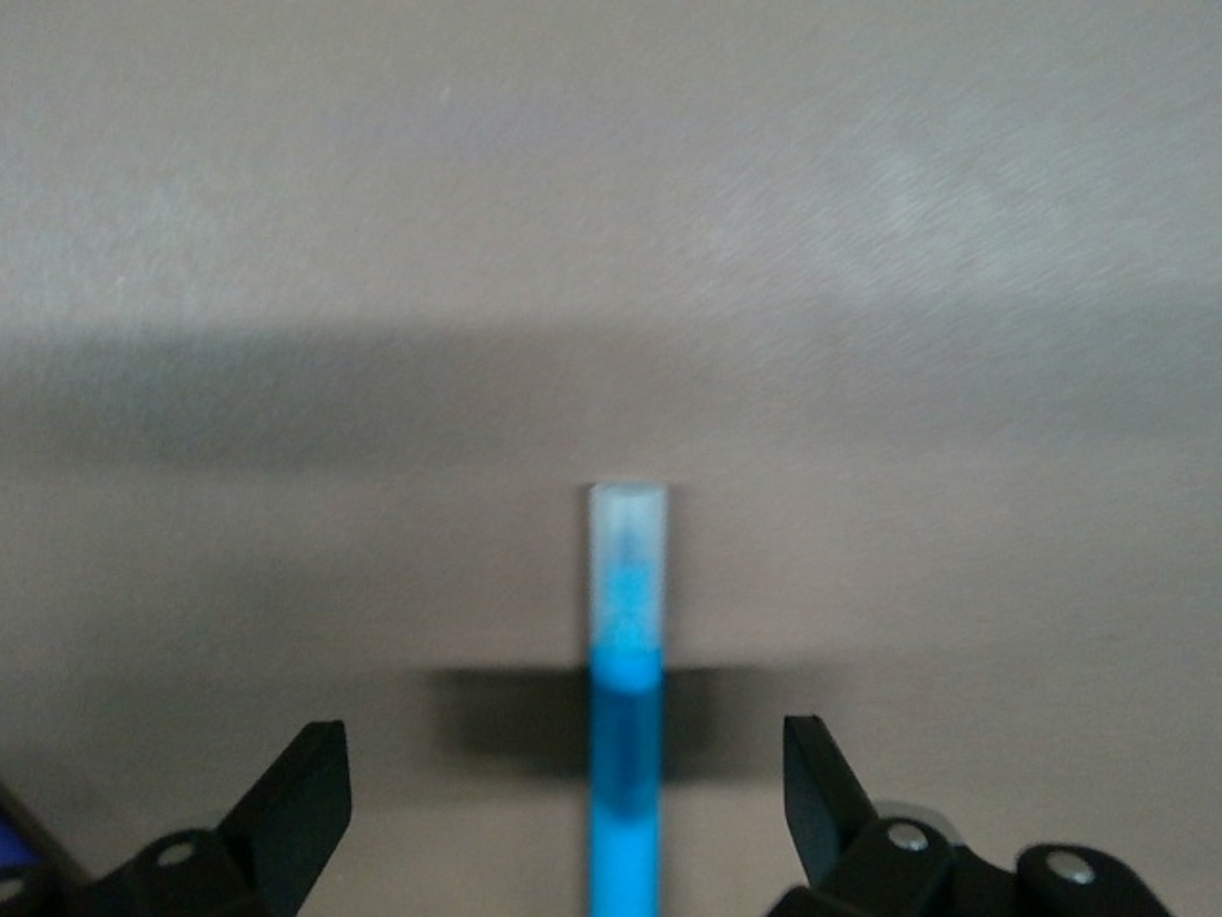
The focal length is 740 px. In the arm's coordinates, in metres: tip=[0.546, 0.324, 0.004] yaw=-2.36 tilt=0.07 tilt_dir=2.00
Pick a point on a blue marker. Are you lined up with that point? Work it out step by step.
Blue marker: pixel (625, 511)
Where the gripper would land: (568, 718)
Gap right in the picture ≈ 0.014 m
Gap up in the picture ≈ 0.050 m
Picture right, in the arm's axes = (cos(yaw), sin(yaw)) = (cos(-2.36), sin(-2.36)) = (-0.710, -0.704)
Picture up, in the arm's axes = (-sin(yaw), cos(yaw)) = (0.704, -0.710)
Move = gap right · picture right + gap up · picture up = 0.014 · (-0.710, -0.704) + 0.050 · (0.704, -0.710) = (0.025, -0.045) m
Target = tip + move = (0.546, 0.324) + (0.025, -0.045) = (0.571, 0.279) m
Length of the move = √(0.025² + (-0.045)²) = 0.051 m
Lined up (within 0.02 m)? 0.051 ≥ 0.02, so no
